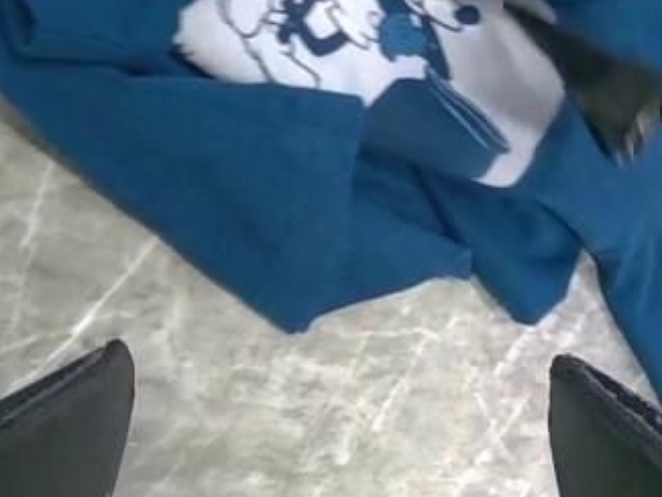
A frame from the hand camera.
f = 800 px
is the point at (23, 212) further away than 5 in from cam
yes
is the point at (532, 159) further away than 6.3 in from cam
yes
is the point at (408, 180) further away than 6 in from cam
yes
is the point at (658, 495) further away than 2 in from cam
yes
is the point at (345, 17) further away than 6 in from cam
yes
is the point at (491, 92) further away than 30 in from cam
no
